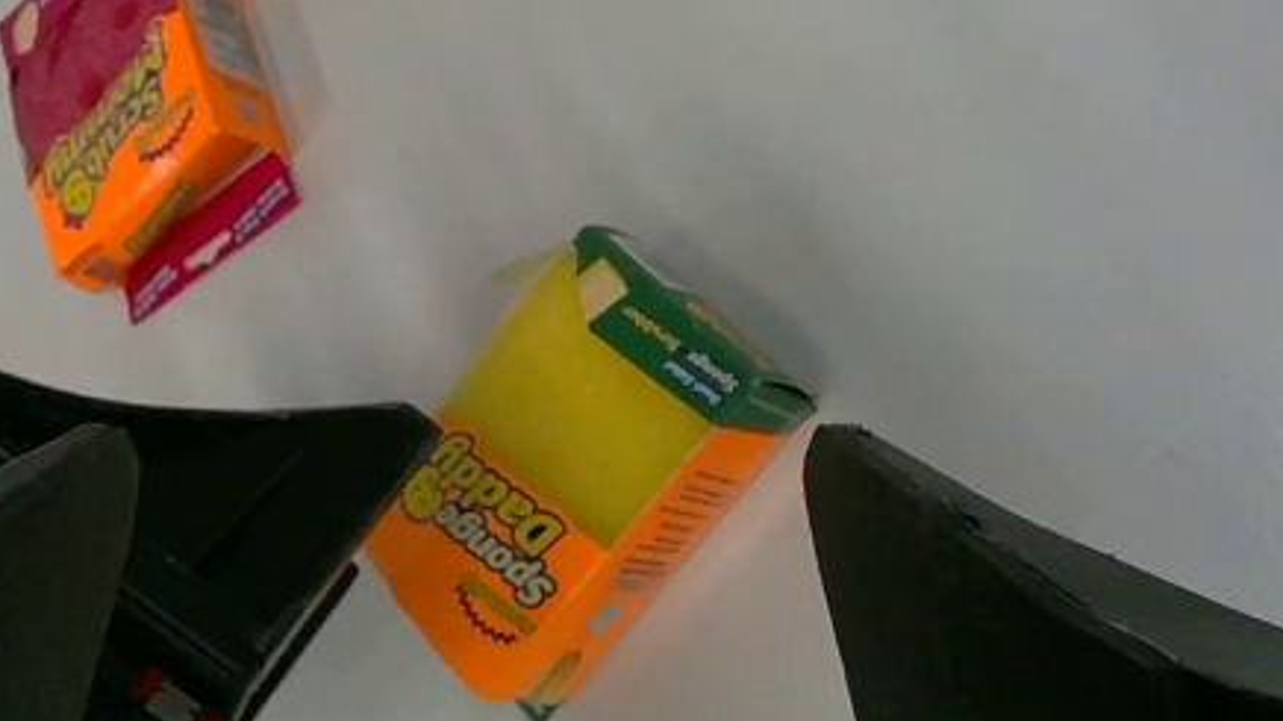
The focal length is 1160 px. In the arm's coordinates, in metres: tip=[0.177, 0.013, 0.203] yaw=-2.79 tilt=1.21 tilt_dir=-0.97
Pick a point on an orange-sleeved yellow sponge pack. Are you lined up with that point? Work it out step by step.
Orange-sleeved yellow sponge pack: at (619, 413)
Spot straight below the gripper: (869, 530)
Offset right in the picture ≈ -0.051 m
Offset up in the picture ≈ 0.029 m
Picture right, in the arm's axes = (cos(yaw), sin(yaw)) = (cos(-2.79), sin(-2.79)) = (-0.939, -0.344)
Picture up, in the arm's axes = (-sin(yaw), cos(yaw)) = (0.344, -0.939)
Move = offset right × picture right + offset up × picture up = -0.051 × (-0.939, -0.344) + 0.029 × (0.344, -0.939) = (0.058, -0.010) m
Goal = tip + move = (0.177, 0.013) + (0.058, -0.010) = (0.235, 0.003) m
Distance to move = √(0.058² + (-0.010)²) = 0.059 m
Lined up (within 0.02 m)? 0.059 ≥ 0.02, so no
